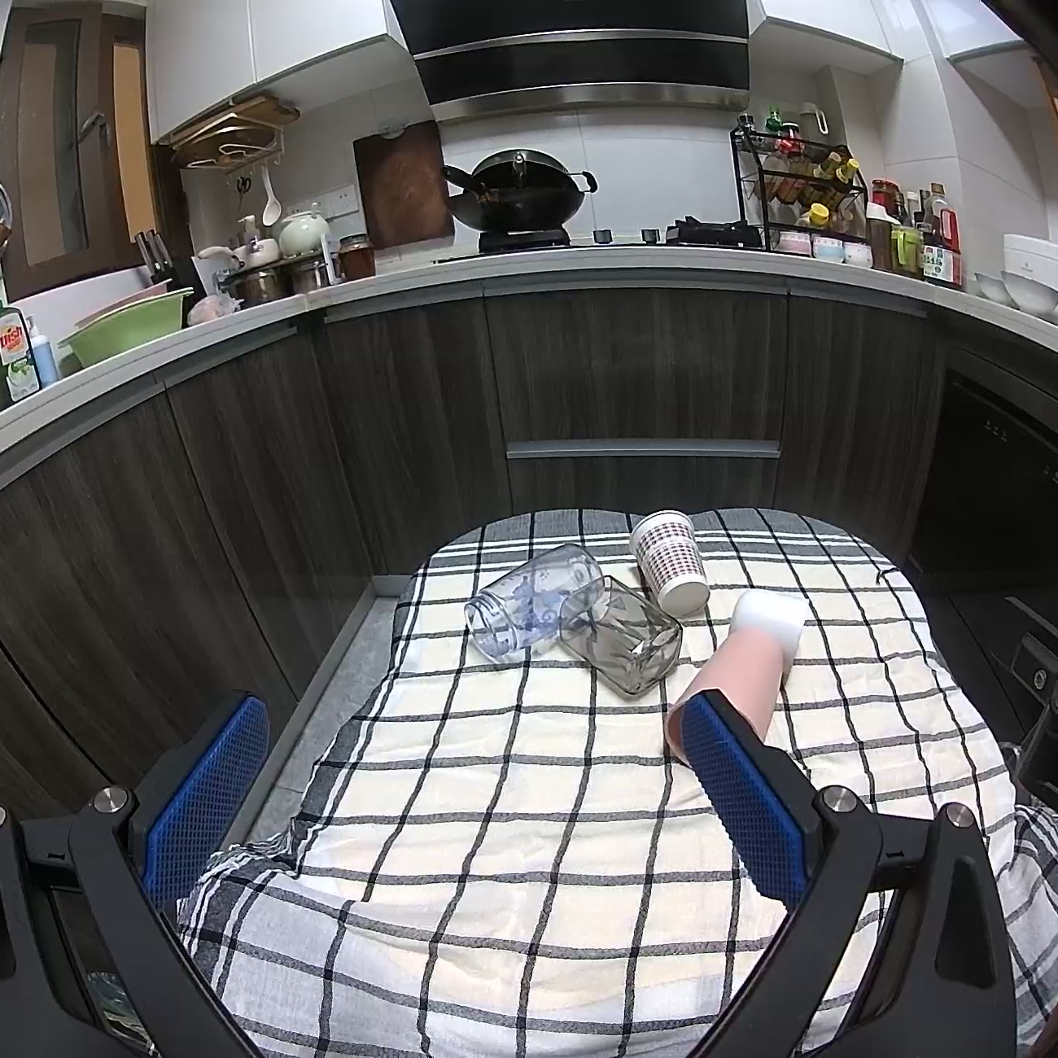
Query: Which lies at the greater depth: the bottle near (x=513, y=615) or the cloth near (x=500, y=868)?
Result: bottle
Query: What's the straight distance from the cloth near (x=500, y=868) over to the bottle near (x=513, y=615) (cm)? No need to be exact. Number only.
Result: 21
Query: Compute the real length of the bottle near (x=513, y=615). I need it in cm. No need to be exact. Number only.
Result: 13
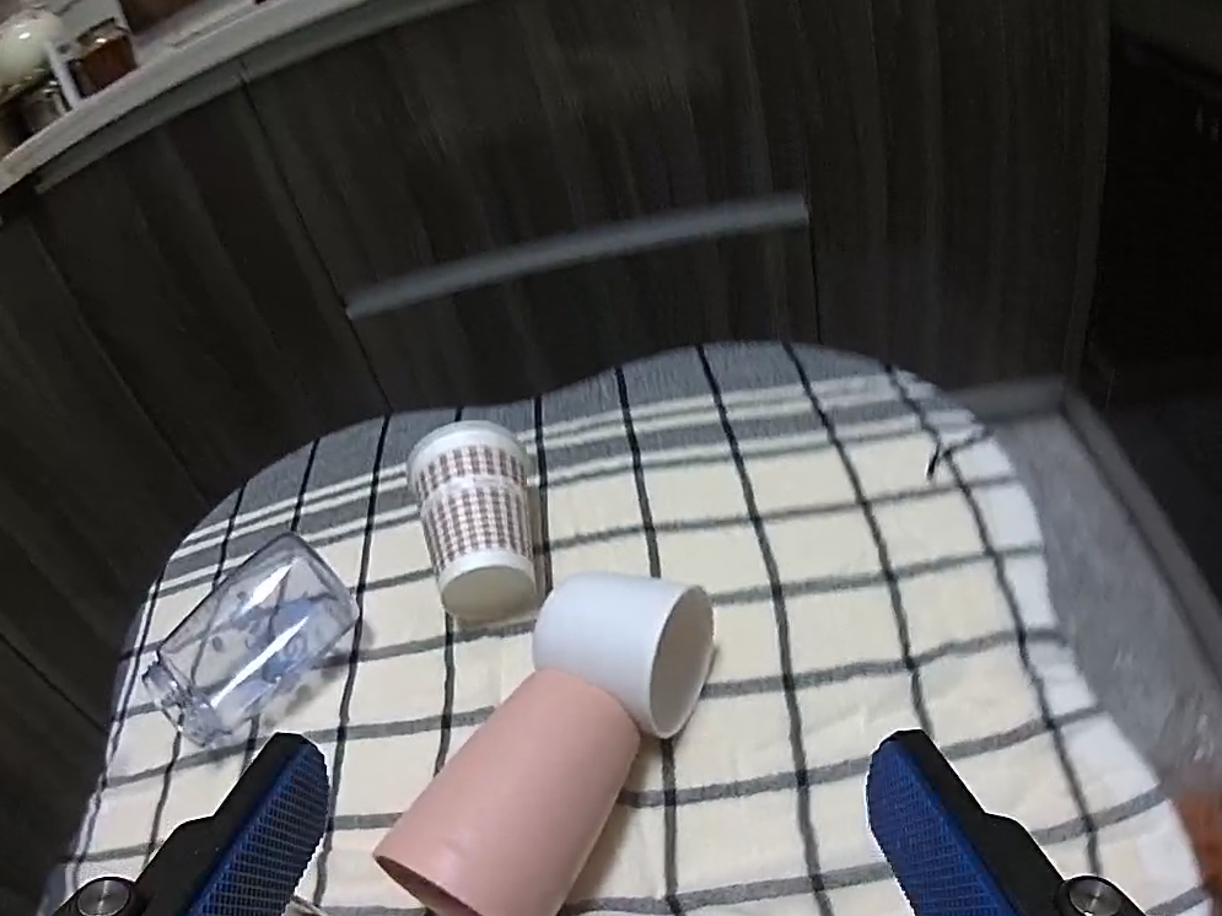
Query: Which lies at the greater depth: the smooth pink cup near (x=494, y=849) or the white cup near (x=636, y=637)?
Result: white cup
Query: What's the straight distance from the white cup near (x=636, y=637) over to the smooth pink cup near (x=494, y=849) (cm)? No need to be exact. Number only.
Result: 10
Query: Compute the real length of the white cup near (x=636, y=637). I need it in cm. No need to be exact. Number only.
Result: 8
